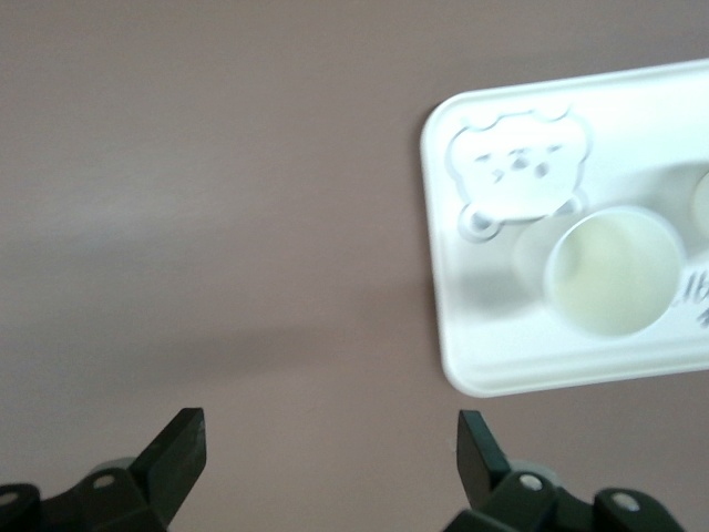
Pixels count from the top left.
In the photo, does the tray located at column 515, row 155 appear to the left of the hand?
No

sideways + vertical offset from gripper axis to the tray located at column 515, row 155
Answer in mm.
Right by 123 millimeters, then up by 132 millimeters

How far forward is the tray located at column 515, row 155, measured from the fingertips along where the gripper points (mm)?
Around 154 millimeters

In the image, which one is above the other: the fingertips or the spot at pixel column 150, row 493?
The fingertips

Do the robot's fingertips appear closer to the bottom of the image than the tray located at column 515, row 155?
Yes

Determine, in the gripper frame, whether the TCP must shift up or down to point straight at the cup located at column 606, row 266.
Up

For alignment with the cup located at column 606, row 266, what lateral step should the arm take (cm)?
Right by 19.5 centimeters

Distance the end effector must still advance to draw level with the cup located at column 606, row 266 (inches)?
Around 6.2 inches

